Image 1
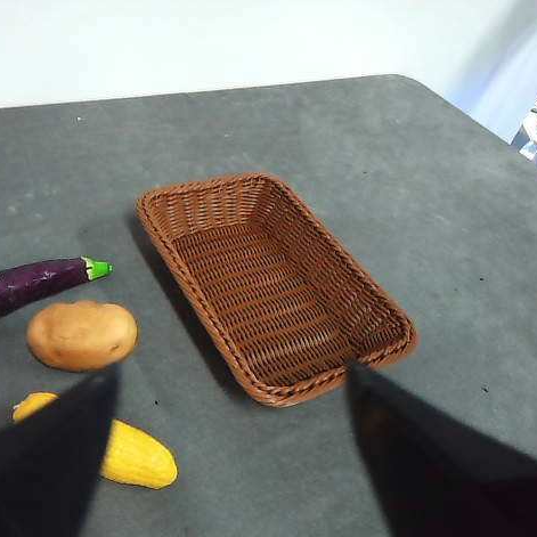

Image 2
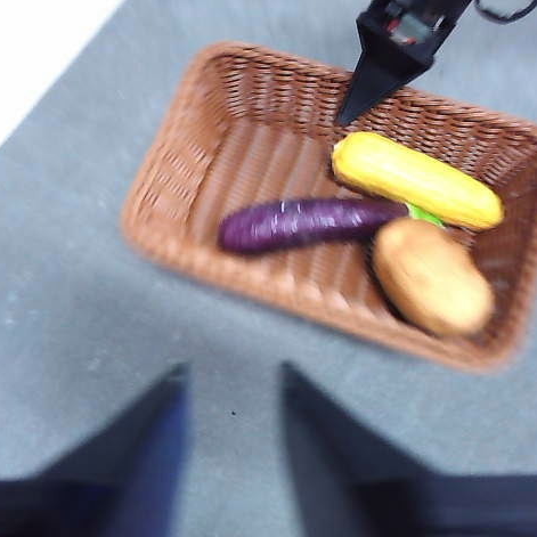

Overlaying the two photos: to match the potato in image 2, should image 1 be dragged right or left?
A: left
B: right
B
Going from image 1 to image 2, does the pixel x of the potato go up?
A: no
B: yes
B
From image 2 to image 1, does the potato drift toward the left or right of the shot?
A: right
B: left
B
